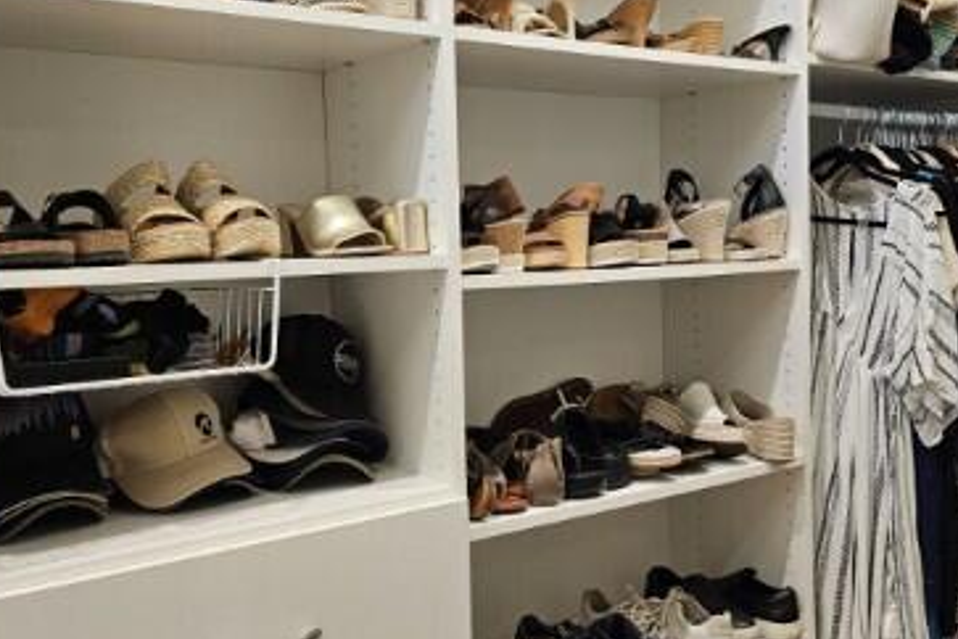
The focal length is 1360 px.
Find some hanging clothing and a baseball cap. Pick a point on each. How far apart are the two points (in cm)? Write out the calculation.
Hanging clothing: pixel (877, 468), depth ≈ 226.6 cm
Baseball cap: pixel (170, 447), depth ≈ 177.1 cm
Difference across the image ≈ 105.7 cm
Depth difference = 226.6 - 177.1 = 49.5 cm
Distance = √(difference across the image² + depth difference²) = √(105.7² + 49.5²) = 116.7 cm
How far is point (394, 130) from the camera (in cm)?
192.5
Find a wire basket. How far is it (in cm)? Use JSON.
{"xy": [201, 360], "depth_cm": 175.4}
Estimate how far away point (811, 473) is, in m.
2.29
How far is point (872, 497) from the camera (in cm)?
226.9
